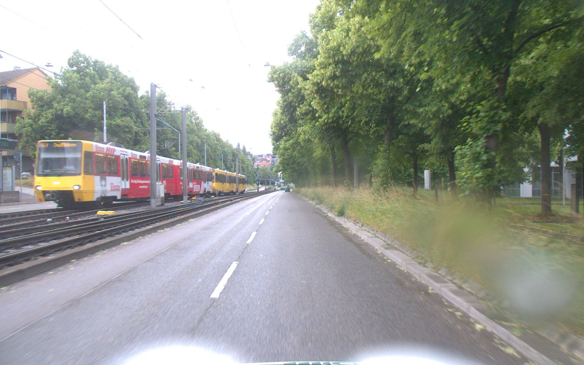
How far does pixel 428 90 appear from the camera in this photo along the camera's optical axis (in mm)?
18502

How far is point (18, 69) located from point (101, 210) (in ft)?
176

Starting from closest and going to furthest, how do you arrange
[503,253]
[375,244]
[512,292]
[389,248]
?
[512,292], [503,253], [389,248], [375,244]

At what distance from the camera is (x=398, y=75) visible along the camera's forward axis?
709 inches

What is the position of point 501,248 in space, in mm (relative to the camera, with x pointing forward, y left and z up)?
(7128, -2976, -956)

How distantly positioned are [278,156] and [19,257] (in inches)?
2454

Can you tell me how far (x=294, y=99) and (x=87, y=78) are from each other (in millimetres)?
52116

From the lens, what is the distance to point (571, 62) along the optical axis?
1290 cm

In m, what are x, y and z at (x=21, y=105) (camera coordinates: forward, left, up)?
(62.65, 35.11, 8.97)

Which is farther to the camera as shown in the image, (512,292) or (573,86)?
(573,86)

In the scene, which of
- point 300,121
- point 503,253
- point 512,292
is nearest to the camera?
point 512,292

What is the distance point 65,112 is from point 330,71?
1985 inches

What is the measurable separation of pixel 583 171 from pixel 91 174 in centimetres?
4783

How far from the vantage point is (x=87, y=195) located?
25.6 meters

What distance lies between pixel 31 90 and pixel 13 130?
6.34 metres

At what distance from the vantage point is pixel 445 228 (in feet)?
31.8

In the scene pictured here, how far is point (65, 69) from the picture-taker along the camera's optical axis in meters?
62.1

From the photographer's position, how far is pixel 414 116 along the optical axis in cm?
1842

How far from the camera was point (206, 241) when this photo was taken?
41.6 ft

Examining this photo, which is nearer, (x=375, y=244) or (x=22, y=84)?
(x=375, y=244)

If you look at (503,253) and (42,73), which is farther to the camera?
(42,73)

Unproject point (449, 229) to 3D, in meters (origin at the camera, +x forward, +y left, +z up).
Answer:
(9.43, -2.94, -0.91)

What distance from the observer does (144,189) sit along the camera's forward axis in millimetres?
34065
